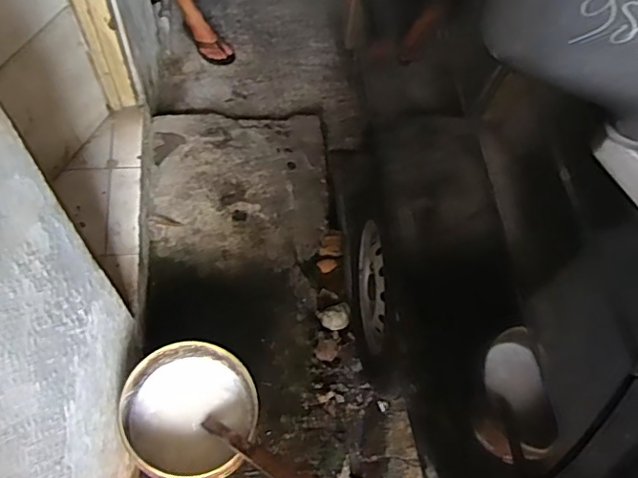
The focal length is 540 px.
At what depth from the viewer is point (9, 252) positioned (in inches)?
26.62

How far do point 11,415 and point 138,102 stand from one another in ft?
4.20

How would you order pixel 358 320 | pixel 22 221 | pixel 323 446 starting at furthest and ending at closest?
pixel 358 320
pixel 323 446
pixel 22 221

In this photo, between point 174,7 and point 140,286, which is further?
point 174,7

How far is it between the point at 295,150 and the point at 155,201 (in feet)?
1.72

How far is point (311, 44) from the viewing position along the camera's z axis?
2.28 meters

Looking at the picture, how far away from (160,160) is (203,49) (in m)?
0.67

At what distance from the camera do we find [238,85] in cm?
216.4

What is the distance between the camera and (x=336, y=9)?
2302 mm

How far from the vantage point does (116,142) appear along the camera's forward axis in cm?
164.2

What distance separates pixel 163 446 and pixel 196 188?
89.1 centimetres

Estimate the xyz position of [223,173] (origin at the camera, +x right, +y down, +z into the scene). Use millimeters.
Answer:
(-324, -220, 1830)

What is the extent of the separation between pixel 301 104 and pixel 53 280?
1492 millimetres

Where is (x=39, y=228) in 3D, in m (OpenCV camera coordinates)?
(-0.418, -0.016, 0.788)

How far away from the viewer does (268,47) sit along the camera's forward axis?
2.27 m

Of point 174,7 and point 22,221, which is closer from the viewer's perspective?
point 22,221

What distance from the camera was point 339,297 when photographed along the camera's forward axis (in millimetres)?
1711

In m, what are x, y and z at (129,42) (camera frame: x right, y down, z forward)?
(-0.565, -0.580, 1.611)

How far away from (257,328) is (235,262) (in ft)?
0.70

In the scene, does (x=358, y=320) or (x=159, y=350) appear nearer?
(x=159, y=350)

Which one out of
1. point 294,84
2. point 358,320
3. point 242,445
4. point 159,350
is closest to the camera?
point 242,445

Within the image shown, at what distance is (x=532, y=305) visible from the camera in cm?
86.4

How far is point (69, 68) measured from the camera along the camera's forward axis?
4.821ft
